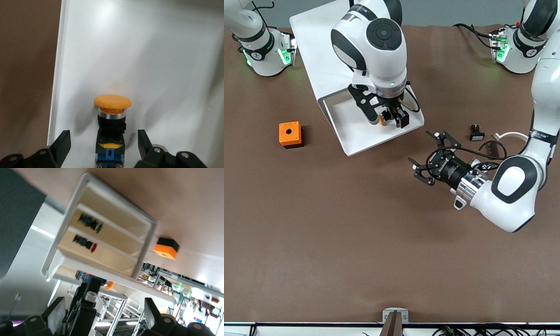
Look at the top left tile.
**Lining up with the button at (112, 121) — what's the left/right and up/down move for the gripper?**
1.0 centimetres to the right, 2.5 centimetres up

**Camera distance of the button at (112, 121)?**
around 13.9 centimetres

